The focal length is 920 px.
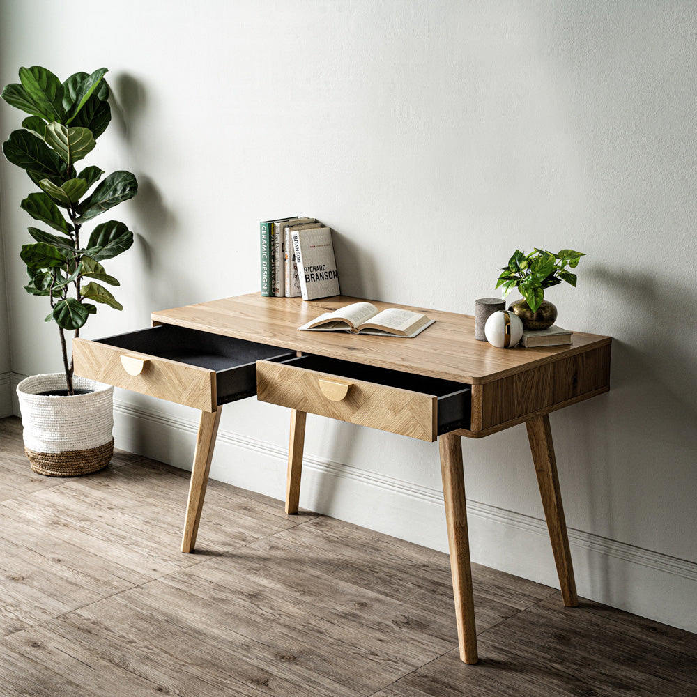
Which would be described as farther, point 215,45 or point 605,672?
point 215,45

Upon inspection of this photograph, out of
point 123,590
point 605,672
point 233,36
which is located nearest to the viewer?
point 605,672

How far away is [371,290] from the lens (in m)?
2.69

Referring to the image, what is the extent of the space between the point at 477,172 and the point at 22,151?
1572 mm

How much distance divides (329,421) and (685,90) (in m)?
1.41

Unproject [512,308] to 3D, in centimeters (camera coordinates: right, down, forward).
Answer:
(39, -9, 217)

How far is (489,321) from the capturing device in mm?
2111

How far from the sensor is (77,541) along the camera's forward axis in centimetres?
268

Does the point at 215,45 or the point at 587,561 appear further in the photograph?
the point at 215,45

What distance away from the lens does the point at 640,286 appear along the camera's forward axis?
7.09 feet

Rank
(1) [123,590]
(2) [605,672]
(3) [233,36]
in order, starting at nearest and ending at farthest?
(2) [605,672] → (1) [123,590] → (3) [233,36]

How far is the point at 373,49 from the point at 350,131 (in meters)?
0.23

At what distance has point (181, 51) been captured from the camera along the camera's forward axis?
9.75 ft

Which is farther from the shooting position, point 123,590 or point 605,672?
point 123,590

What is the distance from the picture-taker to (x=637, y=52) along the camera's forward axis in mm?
2061

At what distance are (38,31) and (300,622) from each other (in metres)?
2.40

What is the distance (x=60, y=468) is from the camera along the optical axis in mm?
3195

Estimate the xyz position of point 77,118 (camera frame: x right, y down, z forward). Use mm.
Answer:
(-916, -779, 3102)

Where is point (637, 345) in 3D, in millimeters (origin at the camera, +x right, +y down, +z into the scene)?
(691, -8, 2195)

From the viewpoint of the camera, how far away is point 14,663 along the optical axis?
2027mm

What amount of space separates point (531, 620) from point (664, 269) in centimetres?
91

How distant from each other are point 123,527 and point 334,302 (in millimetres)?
942

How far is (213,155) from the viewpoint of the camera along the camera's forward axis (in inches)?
117
